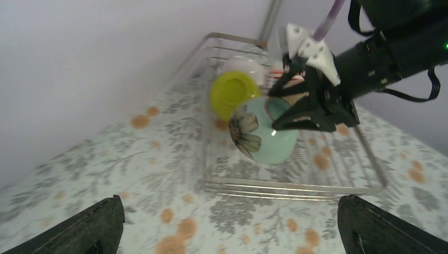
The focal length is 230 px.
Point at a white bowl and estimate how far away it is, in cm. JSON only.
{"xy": [238, 63], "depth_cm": 51.9}
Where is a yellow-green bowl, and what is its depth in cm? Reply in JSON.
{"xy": [234, 87], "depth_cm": 45.8}
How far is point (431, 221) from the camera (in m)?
0.47
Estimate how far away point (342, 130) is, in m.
0.60
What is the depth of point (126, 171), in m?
0.41
